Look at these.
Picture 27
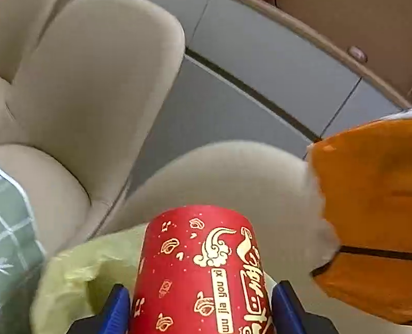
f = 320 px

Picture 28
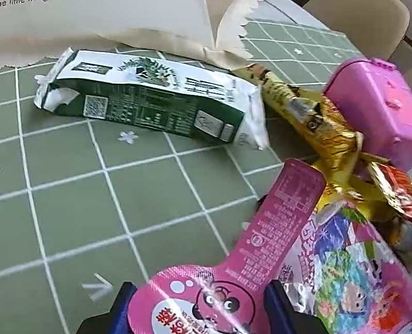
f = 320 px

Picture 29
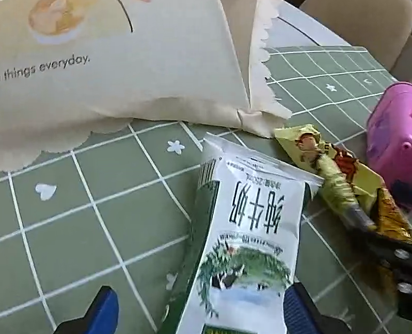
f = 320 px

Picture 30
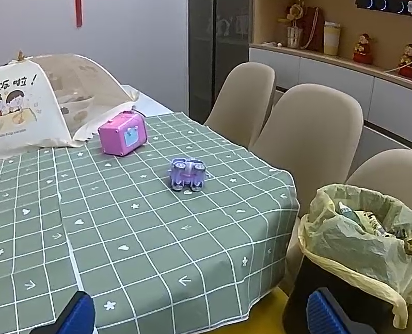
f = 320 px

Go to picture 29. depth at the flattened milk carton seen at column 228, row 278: 146 millimeters
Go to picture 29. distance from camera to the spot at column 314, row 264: 191 millimeters
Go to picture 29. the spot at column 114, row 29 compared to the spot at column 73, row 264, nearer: the spot at column 73, row 264
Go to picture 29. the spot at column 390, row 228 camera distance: 190 millimeters
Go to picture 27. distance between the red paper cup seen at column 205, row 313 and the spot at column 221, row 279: 14 millimeters
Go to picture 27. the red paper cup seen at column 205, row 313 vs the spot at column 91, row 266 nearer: the red paper cup seen at column 205, row 313
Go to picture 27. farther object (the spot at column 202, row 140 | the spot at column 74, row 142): the spot at column 202, row 140
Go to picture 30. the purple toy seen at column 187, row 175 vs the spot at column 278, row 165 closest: the purple toy seen at column 187, row 175
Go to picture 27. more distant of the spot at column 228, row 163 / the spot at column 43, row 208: the spot at column 43, row 208
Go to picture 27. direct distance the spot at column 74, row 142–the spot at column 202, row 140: 345 millimeters
